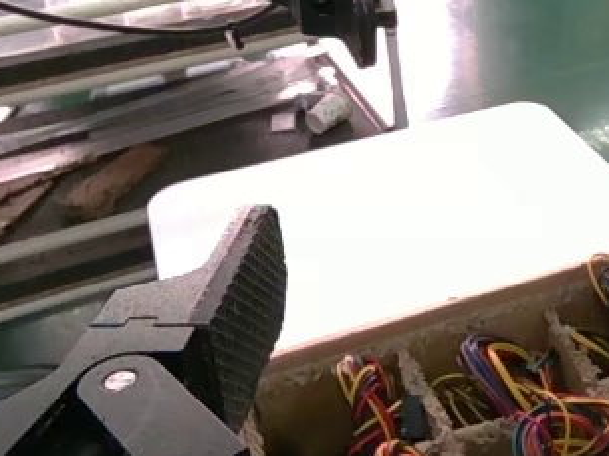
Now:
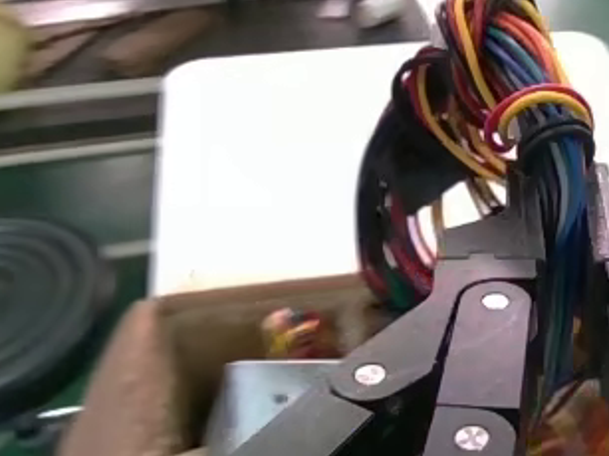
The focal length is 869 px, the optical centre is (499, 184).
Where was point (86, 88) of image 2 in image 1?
[54, 236]
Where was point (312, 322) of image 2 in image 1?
[371, 365]
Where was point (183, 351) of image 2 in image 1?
[261, 416]
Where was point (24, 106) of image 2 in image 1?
out of view
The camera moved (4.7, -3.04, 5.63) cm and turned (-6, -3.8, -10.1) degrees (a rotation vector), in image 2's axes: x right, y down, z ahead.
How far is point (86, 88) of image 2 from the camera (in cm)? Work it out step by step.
Match in image 1: (54, 236)
Lens distortion: small
With the camera's turn undone = (54, 236) rotated by (6, 3.8, 10.1) degrees = (128, 73)
Shift in x = 128 - 86 = 42 px
Pixels from centre = 128 - 499 = -371 px
Depth = (focal length * move right - pixels from centre * move ahead) / shift = (869 * 4.7 - (-371) * 5.63) / 42 = (4084.3 - (-2088.73)) / 42 = 6173.03 / 42 = 147.0 cm
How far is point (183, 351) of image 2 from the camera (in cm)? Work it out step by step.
Match in image 1: (261, 416)
Lens distortion: small
With the camera's turn undone = (261, 416) rotated by (6, 3.8, 10.1) degrees = (298, 280)
Shift in x = 298 - 183 = 115 px
Pixels from centre = 298 - 499 = -201 px
Depth = (focal length * move right - pixels from centre * move ahead) / shift = (869 * 4.7 - (-201) * 5.63) / 115 = (4084.3 - (-1131.63)) / 115 = 5215.93 / 115 = 45.4 cm
